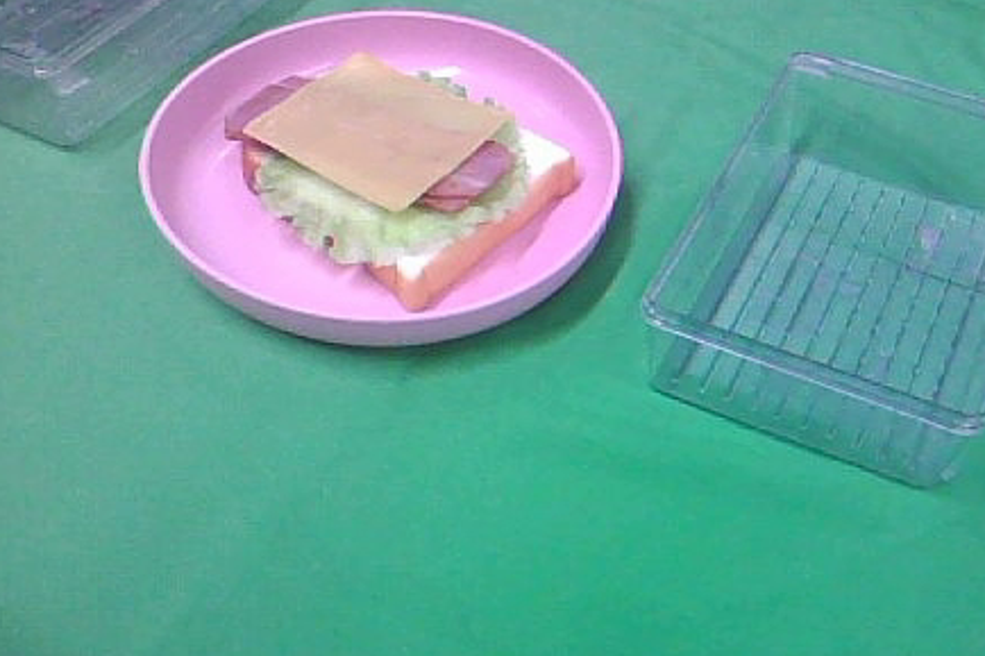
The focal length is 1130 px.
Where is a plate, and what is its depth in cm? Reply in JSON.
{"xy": [230, 241], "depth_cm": 48.6}
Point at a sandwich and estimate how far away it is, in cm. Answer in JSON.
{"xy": [405, 175], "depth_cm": 47.8}
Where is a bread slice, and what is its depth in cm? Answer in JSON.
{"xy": [416, 278], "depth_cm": 46.2}
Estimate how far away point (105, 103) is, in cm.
54.4
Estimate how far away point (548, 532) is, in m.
0.42
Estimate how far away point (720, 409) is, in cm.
45.5
